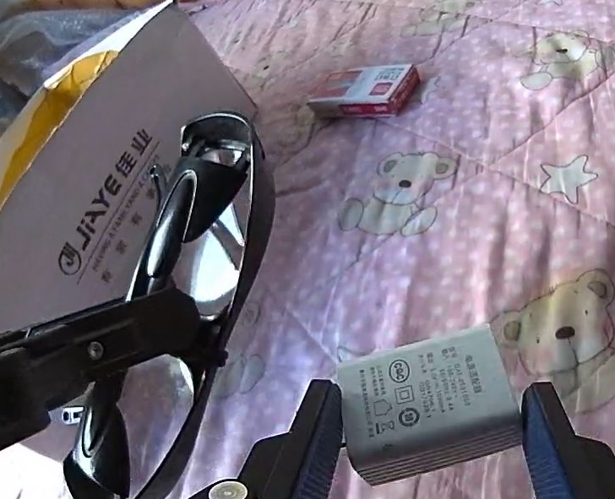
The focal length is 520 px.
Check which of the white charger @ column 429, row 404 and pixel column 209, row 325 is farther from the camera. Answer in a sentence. Of the pair the white charger @ column 429, row 404 and pixel column 209, row 325, the one farther out is pixel column 209, row 325.
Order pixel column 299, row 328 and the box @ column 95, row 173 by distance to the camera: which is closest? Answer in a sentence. Comparing pixel column 299, row 328 with the box @ column 95, row 173, the nearer to the camera is pixel column 299, row 328.
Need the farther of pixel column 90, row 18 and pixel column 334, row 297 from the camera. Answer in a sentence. Between pixel column 90, row 18 and pixel column 334, row 297, the object deeper in the scene is pixel column 90, row 18.
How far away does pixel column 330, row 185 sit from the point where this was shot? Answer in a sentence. Judging by eye, pixel column 330, row 185 is 0.304 m from the camera.
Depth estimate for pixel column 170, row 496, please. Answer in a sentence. The z-distance from the camera to pixel column 170, row 496 is 0.233 m.
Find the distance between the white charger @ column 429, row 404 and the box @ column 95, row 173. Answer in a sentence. The actual distance between the white charger @ column 429, row 404 and the box @ column 95, row 173 is close to 0.252 m.
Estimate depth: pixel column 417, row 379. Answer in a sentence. The estimated depth of pixel column 417, row 379 from the camera is 0.120 m.
